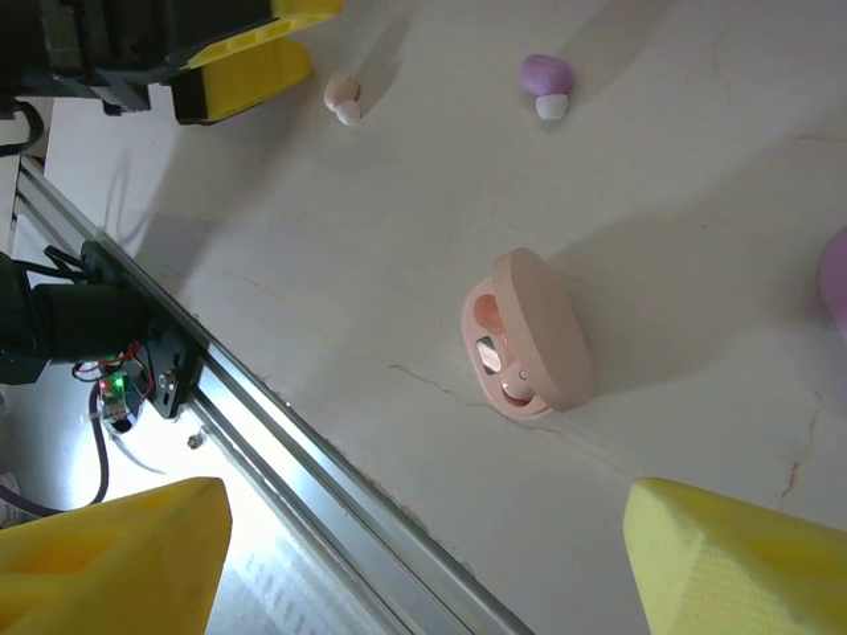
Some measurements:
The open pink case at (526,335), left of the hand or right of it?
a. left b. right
b
